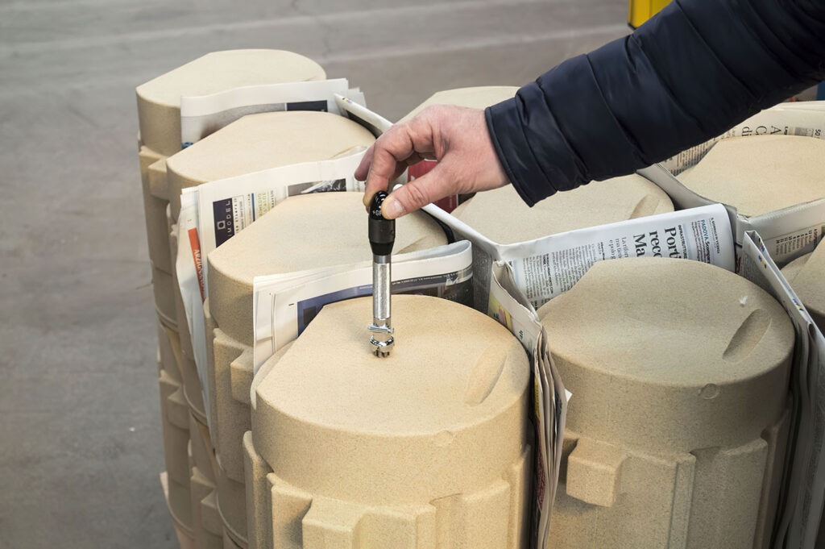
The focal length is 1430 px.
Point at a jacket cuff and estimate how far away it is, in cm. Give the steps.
Pixel: (514, 150)
Edges: (495, 104), (535, 203)
Span in pixels = √((535 − 495)² + (203 − 104)²) = 107 px
Physical span ≈ 9.6 cm
Distance from the camera = focal length × physical span ÷ span in pixels = 1430 × 9.6 ÷ 107 = 128.3 cm
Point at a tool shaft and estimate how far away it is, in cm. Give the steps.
Pixel: (381, 289)
Edges: (381, 255), (381, 323)
Span in pixels = 323 − 255 = 68 px
Physical span ≈ 6.0 cm
Distance from the camera = focal length × physical span ÷ span in pixels = 1430 × 6.0 ÷ 68 = 126.2 cm
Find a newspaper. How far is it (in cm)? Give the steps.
Pixel: (594, 246)
Edges: (475, 264), (730, 234)
Span in pixels = √((730 − 475)² + (264 − 234)²) = 257 px
Physical span ≈ 25.8 cm
Distance from the camera = focal length × physical span ÷ span in pixels = 1430 × 25.8 ÷ 257 = 143.6 cm
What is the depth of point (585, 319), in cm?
133.5
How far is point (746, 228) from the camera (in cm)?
144.1
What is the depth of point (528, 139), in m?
1.28
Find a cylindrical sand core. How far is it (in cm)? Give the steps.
Pixel: (561, 209)
Edges: (454, 215), (669, 197)
Span in pixels = √((669 − 454)² + (215 − 197)²) = 216 px
Physical span ≈ 23.6 cm
Distance from the camera = focal length × physical span ÷ span in pixels = 1430 × 23.6 ÷ 216 = 156.2 cm
